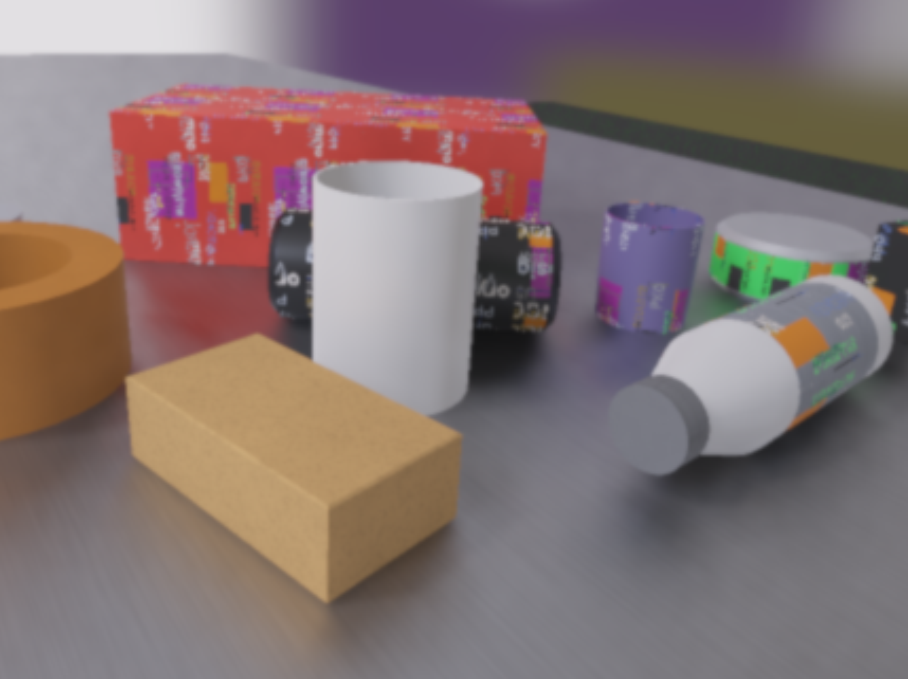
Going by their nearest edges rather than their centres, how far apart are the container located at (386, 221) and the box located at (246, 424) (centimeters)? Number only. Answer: 2.0
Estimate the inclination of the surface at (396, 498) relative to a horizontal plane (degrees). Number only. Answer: 90
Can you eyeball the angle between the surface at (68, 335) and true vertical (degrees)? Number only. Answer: 0
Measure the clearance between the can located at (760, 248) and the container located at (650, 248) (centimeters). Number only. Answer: 4.4
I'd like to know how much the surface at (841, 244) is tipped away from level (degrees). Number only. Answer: 2
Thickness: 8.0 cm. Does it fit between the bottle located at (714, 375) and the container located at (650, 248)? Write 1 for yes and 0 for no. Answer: 0
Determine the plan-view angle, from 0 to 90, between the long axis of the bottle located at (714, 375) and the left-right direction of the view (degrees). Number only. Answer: 44
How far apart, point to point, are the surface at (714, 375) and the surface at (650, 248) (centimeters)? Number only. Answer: 12.5
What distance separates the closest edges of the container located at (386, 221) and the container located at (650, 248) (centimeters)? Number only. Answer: 9.7
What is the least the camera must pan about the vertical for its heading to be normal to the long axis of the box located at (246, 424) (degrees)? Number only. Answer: 40
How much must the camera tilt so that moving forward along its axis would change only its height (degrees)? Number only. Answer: 66
